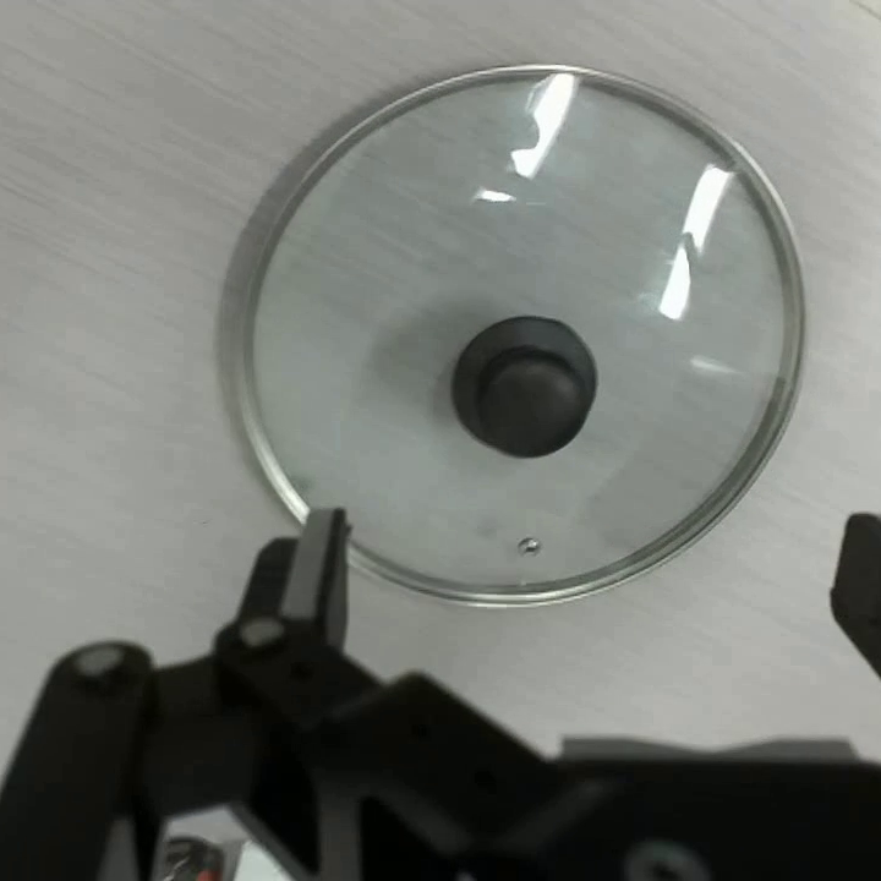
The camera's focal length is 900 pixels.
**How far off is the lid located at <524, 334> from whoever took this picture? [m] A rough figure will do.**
0.37 m

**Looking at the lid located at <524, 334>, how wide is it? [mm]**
246 mm

